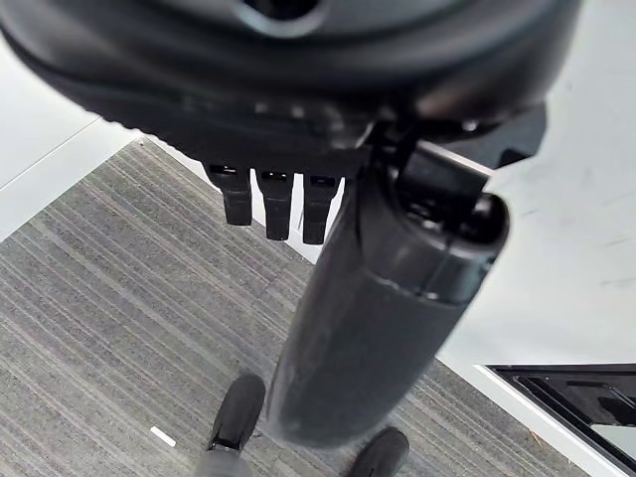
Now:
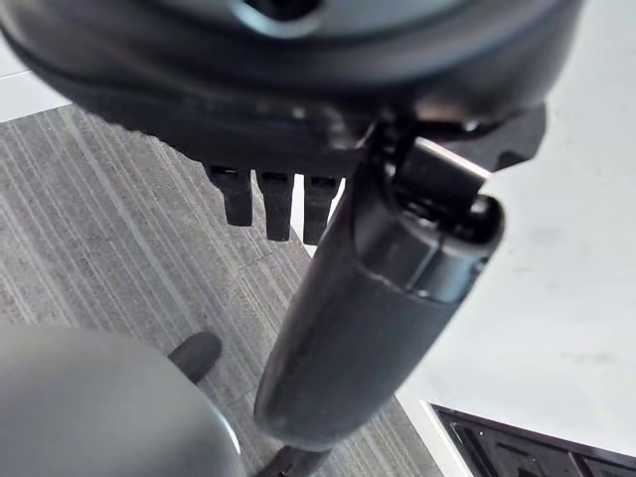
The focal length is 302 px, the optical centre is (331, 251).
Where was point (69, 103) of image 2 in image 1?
[36, 212]
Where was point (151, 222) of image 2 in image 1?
[153, 292]
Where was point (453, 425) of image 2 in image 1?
[516, 378]
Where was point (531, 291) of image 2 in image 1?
[537, 232]
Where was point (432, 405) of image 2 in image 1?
[488, 366]
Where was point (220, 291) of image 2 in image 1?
[242, 332]
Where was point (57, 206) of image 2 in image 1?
[63, 311]
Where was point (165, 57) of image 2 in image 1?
on the gripper
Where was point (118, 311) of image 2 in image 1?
[156, 387]
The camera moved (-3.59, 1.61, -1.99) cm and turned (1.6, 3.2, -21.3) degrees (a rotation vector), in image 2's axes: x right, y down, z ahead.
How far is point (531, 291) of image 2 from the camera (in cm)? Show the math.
In image 1: (537, 232)
Lens distortion: small
With the camera's turn undone = (537, 232) rotated by (-1.6, -3.2, 21.3) degrees = (506, 311)
Parallax in x = 506 - 531 = -25 px
Pixels from centre = 506 - 331 = 175 px
Depth = (focal length * move right - pixels from centre * move ahead) / parallax = (302 * (-3.59) - 175 * (-1.99)) / (-25) = (-1084.18 - (-348.25)) / (-25) = -735.93 / (-25) = 29.4 cm
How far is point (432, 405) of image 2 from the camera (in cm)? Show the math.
In image 1: (488, 366)
Lens distortion: small
With the camera's turn undone = (488, 366) rotated by (-1.6, -3.2, 21.3) degrees = (417, 419)
Parallax in x = 417 - 432 = -15 px
Pixels from centre = 417 - 331 = 86 px
Depth = (focal length * move right - pixels from centre * move ahead) / parallax = (302 * (-3.59) - 86 * (-1.99)) / (-15) = (-1084.18 - (-171.14)) / (-15) = -913.04 / (-15) = 60.9 cm
